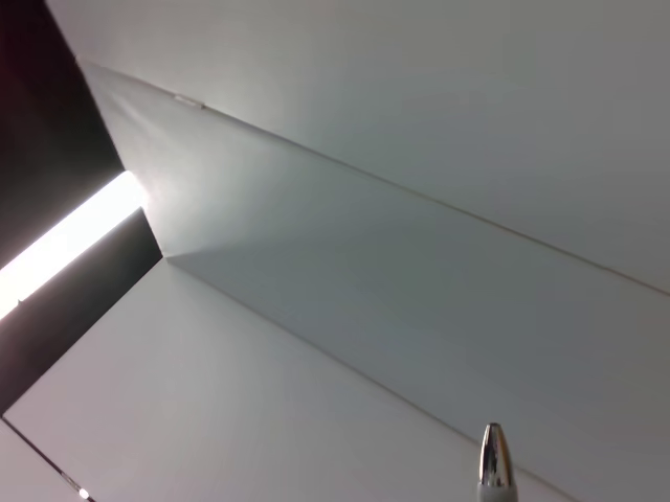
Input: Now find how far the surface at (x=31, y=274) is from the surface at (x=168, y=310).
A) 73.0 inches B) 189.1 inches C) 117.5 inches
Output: A) 73.0 inches
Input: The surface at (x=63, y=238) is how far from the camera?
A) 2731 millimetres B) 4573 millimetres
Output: A) 2731 millimetres
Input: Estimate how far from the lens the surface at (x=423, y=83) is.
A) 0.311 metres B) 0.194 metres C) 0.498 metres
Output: C) 0.498 metres
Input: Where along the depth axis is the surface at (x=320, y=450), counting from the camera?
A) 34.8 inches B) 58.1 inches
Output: A) 34.8 inches
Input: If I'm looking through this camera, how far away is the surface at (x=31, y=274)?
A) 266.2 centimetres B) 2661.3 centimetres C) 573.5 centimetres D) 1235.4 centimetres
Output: A) 266.2 centimetres
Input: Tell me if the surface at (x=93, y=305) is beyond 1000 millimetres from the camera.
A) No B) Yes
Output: B) Yes
